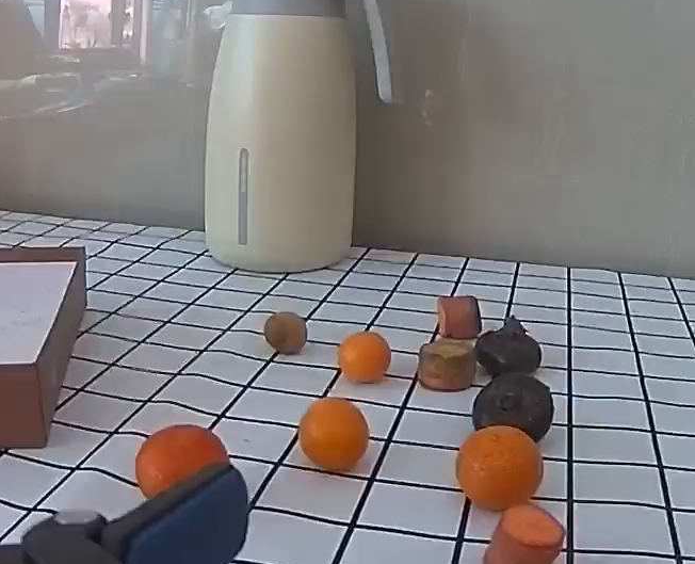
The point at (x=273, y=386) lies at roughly 18.7 inches from the camera.
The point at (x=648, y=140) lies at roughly 27.5 inches from the camera.
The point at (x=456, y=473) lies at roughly 13.8 inches from the camera.
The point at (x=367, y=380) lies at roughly 18.7 inches from the camera.
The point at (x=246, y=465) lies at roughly 15.1 inches from the camera.
